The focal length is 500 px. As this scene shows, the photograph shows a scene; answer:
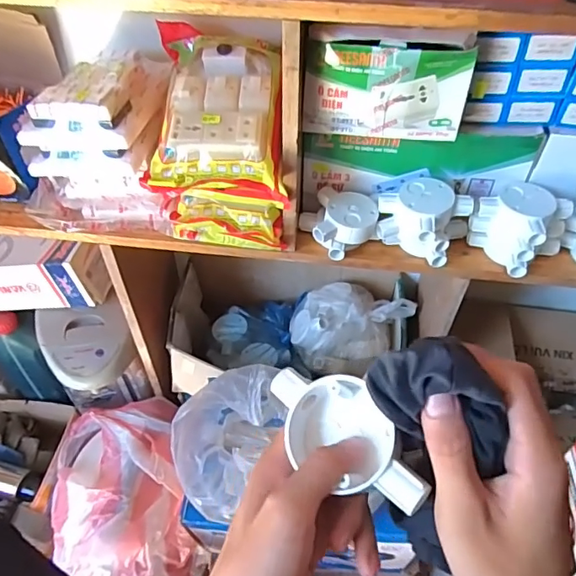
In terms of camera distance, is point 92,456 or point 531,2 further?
point 92,456

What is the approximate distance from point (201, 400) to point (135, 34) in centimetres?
51.1

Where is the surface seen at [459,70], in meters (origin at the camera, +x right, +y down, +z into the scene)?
(0.172, -0.218, 0.503)

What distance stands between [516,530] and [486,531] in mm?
14

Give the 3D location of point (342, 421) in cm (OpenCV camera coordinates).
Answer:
(3.4, 8.3, 31.3)

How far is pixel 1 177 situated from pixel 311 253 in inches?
16.96

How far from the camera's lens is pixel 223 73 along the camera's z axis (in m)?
0.59

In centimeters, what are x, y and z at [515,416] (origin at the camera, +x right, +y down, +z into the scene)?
(11.5, 6.5, 25.3)

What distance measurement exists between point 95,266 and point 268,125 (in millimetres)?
451

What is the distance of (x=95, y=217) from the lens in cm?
66.5

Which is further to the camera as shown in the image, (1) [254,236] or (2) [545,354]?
(2) [545,354]

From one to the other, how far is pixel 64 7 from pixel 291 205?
1.383 feet

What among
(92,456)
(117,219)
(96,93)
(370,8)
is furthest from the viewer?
(92,456)

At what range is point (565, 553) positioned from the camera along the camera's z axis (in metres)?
0.24

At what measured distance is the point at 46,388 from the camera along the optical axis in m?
1.05

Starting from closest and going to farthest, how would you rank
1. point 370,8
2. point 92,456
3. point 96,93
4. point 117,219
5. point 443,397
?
1. point 443,397
2. point 370,8
3. point 96,93
4. point 117,219
5. point 92,456

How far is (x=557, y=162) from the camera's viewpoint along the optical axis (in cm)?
59.7

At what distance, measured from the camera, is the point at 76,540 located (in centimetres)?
81.9

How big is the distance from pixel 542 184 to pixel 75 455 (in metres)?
0.91

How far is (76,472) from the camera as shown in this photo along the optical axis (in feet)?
2.90

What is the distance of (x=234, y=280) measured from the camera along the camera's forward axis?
3.251 feet

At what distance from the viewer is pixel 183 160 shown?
0.54 metres
